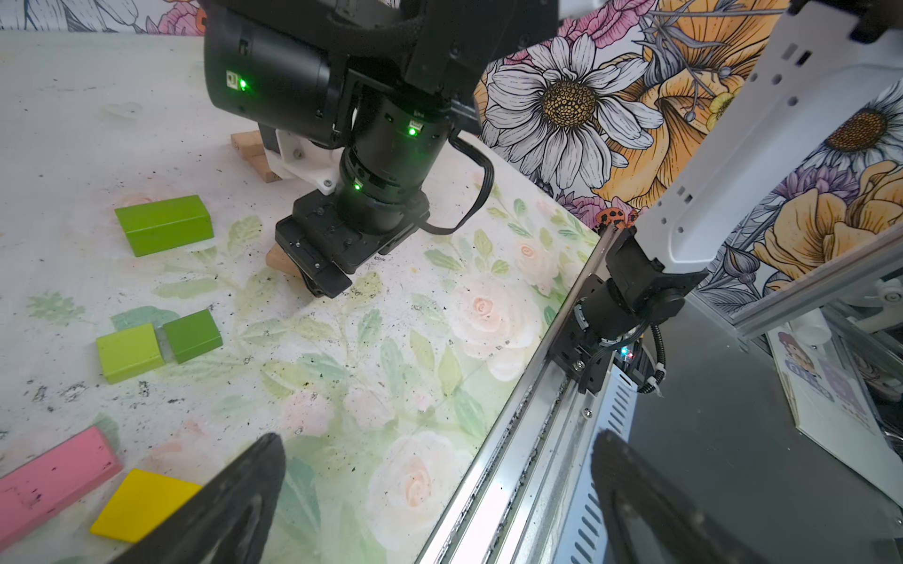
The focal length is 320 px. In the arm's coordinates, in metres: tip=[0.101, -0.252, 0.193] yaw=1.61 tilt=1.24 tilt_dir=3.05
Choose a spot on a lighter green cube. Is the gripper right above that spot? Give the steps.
Lighter green cube: pixel (127, 349)
Where the gripper would land: (343, 531)
Error right in the picture: about -0.171 m
Error up in the picture: about 0.090 m
Picture right, in the arm's axes = (cos(yaw), sin(yaw)) = (cos(1.61), sin(1.61)) = (-0.039, 0.999)
Picture up, in the arm's axes = (-sin(yaw), cos(yaw)) = (-0.999, -0.039)
Move = error right * picture right + error up * picture up = -0.171 * (-0.039, 0.999) + 0.090 * (-0.999, -0.039) = (-0.083, -0.174) m
Goal = tip + move = (0.101, -0.252) + (-0.083, -0.174) = (0.018, -0.426) m
Length of the move = sqrt((-0.083)^2 + (-0.174)^2) = 0.193 m
Lined up (within 0.02 m)? 0.193 >= 0.02, so no
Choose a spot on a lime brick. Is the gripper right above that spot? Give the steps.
Lime brick: pixel (167, 224)
Where the gripper would land: (343, 531)
Error right in the picture: about -0.194 m
Error up in the picture: about 0.192 m
Picture right, in the arm's axes = (cos(yaw), sin(yaw)) = (cos(1.61), sin(1.61)) = (-0.039, 0.999)
Picture up, in the arm's axes = (-sin(yaw), cos(yaw)) = (-0.999, -0.039)
Move = error right * picture right + error up * picture up = -0.194 * (-0.039, 0.999) + 0.192 * (-0.999, -0.039) = (-0.184, -0.201) m
Goal = tip + move = (0.101, -0.252) + (-0.184, -0.201) = (-0.083, -0.453) m
Length of the move = sqrt((-0.184)^2 + (-0.201)^2) = 0.273 m
Lined up (within 0.02 m)? 0.273 >= 0.02, so no
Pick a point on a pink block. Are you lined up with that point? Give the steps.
Pink block: pixel (67, 471)
Where the gripper would land: (343, 531)
Error right in the picture: about -0.162 m
Error up in the picture: about 0.020 m
Picture right, in the arm's axes = (cos(yaw), sin(yaw)) = (cos(1.61), sin(1.61)) = (-0.039, 0.999)
Picture up, in the arm's axes = (-sin(yaw), cos(yaw)) = (-0.999, -0.039)
Move = error right * picture right + error up * picture up = -0.162 * (-0.039, 0.999) + 0.020 * (-0.999, -0.039) = (-0.014, -0.163) m
Goal = tip + move = (0.101, -0.252) + (-0.014, -0.163) = (0.087, -0.415) m
Length of the move = sqrt((-0.014)^2 + (-0.163)^2) = 0.164 m
Lined up (within 0.02 m)? 0.164 >= 0.02, so no
